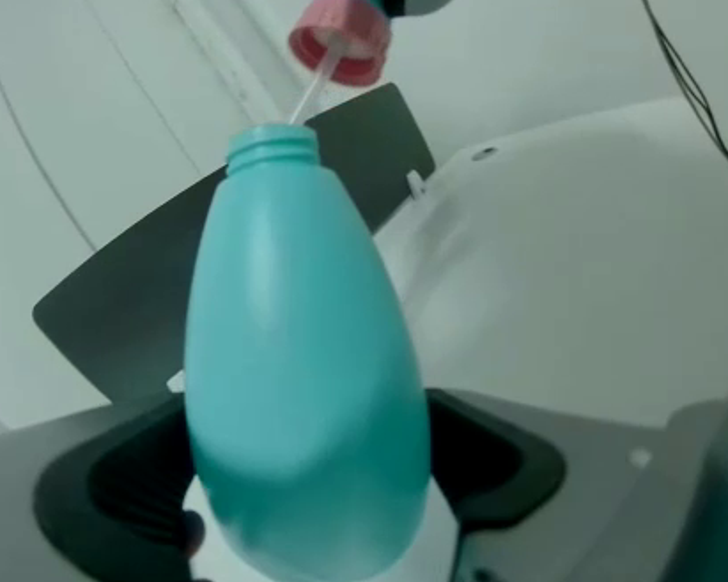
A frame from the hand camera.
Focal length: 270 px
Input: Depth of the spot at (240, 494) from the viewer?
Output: It's roughly 0.064 m from the lens.
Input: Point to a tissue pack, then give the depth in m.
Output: The camera can't see the tissue pack from here.
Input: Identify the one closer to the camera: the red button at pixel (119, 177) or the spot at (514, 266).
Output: I can't tell, because I don't see any red button.
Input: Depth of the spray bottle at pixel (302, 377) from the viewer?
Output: It's 0.068 m away.
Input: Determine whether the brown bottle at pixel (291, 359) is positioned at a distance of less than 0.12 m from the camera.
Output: This image doesn't seem to have a brown bottle in it.
